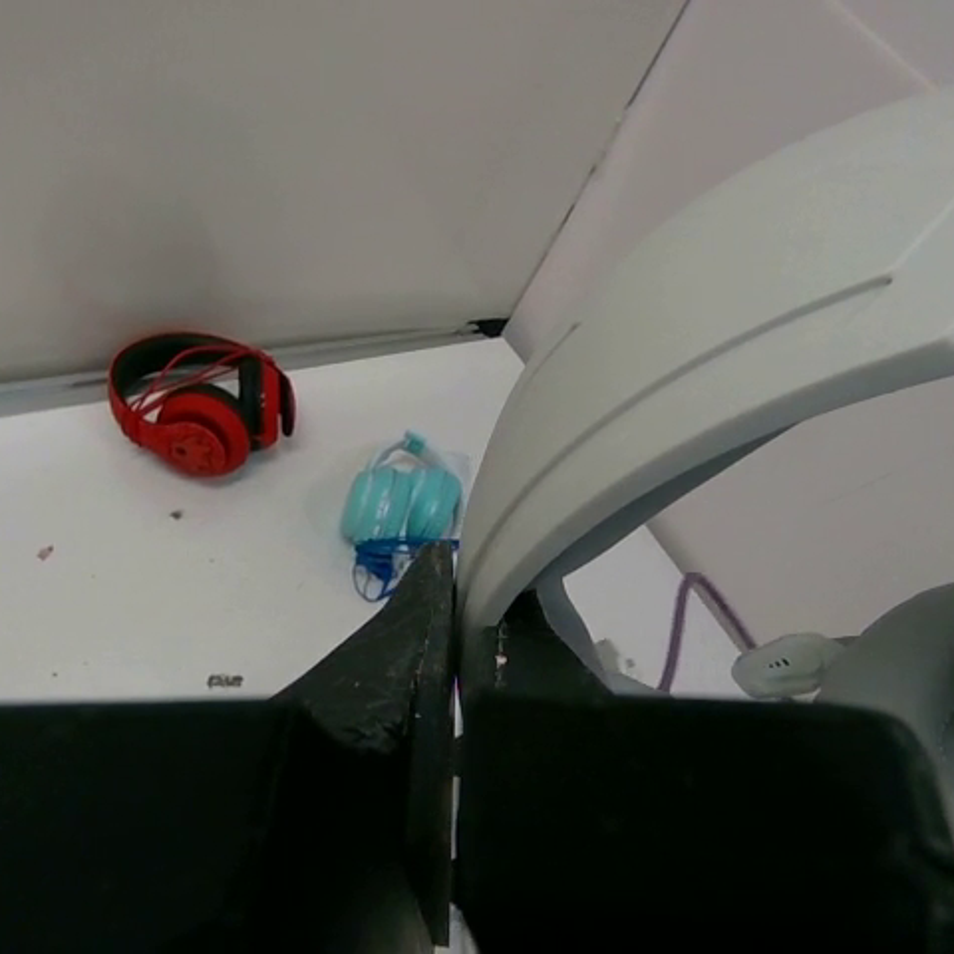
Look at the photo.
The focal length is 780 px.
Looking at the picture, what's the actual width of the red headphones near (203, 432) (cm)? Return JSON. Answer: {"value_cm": 16.4}
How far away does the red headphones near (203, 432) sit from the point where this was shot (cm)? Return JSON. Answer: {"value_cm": 69.4}
